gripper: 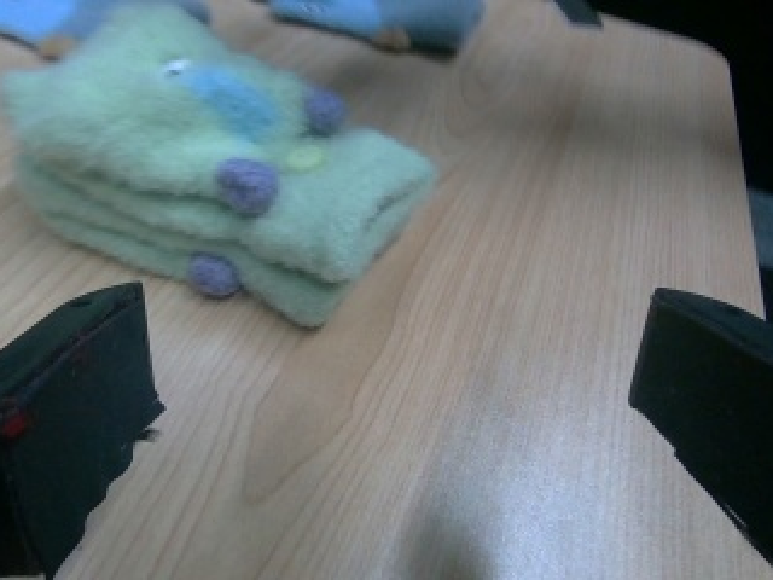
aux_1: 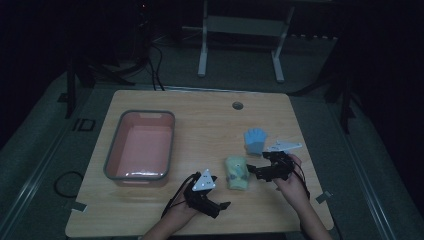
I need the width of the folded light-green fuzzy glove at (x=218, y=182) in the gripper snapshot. approximately 7.0 centimeters
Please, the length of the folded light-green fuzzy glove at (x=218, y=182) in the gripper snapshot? approximately 10.3 centimeters
